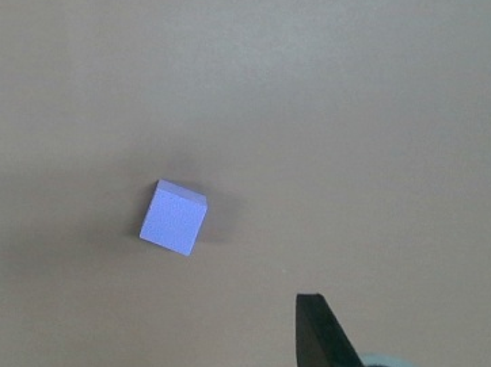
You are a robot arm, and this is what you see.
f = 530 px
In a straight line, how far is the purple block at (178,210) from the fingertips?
42.4 centimetres
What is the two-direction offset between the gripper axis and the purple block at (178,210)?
right: 1.6 centimetres, down: 9.6 centimetres
